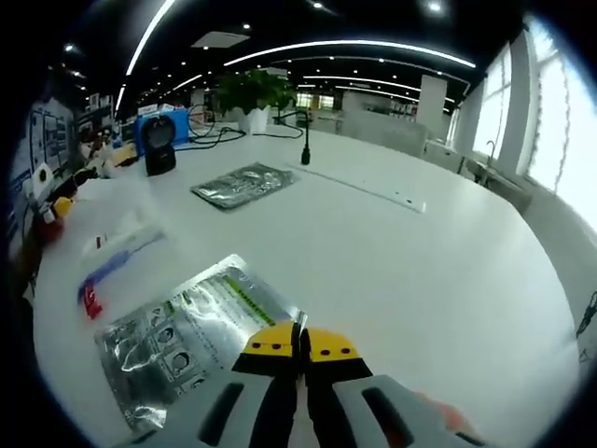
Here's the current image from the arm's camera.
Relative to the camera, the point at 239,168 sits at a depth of 0.37 meters.
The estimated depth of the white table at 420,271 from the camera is 0.18 meters.
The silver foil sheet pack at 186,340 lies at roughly 0.10 meters from the camera.
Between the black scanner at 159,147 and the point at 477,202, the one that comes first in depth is the black scanner at 159,147.
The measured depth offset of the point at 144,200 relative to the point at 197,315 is 0.13 meters.
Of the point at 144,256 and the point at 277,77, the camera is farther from the point at 277,77.
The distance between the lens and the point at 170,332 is 0.10 meters.
